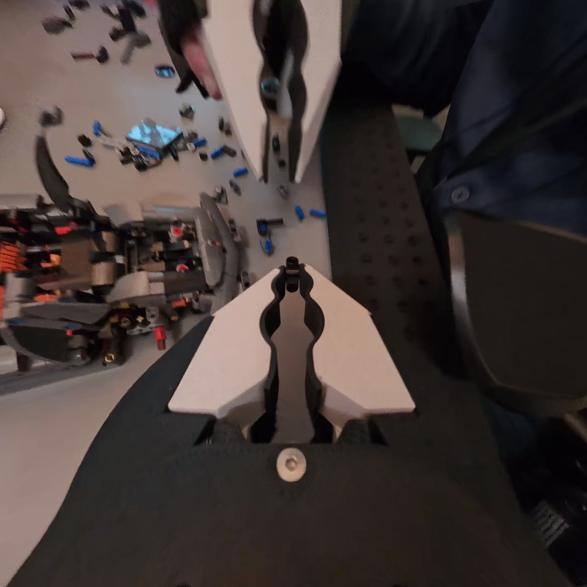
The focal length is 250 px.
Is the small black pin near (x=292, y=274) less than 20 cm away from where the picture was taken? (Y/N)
Y
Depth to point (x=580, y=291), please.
12.9 cm
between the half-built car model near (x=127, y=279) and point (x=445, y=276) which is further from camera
Point (x=445, y=276)
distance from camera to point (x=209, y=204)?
20.0 cm
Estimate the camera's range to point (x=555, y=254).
14.3 cm
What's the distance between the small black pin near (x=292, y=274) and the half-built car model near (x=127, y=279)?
9.8 cm
